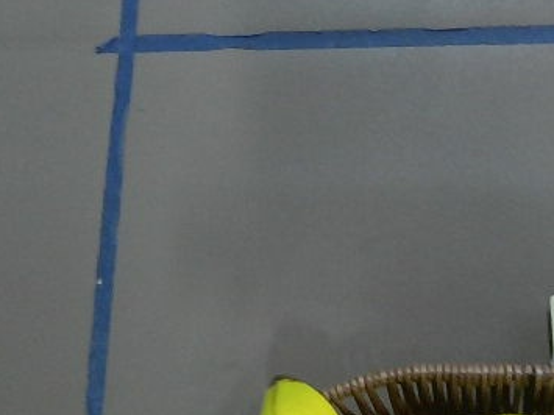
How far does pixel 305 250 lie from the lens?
0.366 m

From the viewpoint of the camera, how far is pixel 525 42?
36.4cm

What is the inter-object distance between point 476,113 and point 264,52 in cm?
11.6

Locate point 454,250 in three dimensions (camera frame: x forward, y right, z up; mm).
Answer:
(352, 88, -21)

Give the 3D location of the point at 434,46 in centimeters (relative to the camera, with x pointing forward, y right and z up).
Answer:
(37.2, 8.2, 8.4)

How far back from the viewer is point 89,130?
0.398 meters

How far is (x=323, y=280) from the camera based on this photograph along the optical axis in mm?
361

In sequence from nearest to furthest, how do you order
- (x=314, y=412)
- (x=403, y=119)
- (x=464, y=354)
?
(x=314, y=412) < (x=464, y=354) < (x=403, y=119)

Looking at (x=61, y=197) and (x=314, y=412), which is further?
(x=61, y=197)

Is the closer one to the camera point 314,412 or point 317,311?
point 314,412

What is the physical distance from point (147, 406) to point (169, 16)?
0.682ft

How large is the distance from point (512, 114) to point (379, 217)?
0.278 ft

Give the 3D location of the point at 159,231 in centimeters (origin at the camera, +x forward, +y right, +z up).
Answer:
(38.1, -6.1, -1.3)

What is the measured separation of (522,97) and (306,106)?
0.360 ft

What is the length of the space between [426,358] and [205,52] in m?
0.198

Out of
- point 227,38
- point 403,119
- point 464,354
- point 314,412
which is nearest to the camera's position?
point 314,412

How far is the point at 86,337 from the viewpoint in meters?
0.378

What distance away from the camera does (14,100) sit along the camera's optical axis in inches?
16.09

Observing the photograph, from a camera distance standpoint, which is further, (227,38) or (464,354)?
(227,38)

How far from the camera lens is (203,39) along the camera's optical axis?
0.395m

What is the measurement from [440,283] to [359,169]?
0.071m

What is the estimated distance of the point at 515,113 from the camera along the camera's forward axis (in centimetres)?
35.8

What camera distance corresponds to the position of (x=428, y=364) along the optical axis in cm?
34.5
